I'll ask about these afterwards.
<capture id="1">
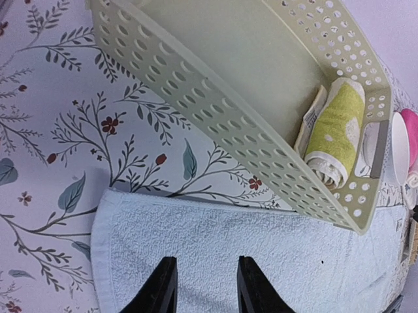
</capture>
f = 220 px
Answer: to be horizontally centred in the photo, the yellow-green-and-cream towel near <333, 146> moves left.
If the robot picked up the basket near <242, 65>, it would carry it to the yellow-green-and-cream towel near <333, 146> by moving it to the right in the frame.
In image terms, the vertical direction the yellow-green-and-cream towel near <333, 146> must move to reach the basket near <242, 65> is up.
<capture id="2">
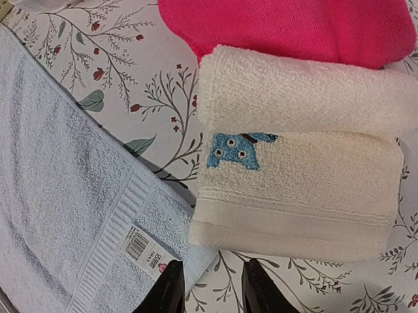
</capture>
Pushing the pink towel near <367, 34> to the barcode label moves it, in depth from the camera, farther
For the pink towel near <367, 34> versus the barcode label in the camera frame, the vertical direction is up.
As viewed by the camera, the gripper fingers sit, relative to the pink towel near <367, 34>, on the left.
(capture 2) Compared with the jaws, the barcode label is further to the left in the image.
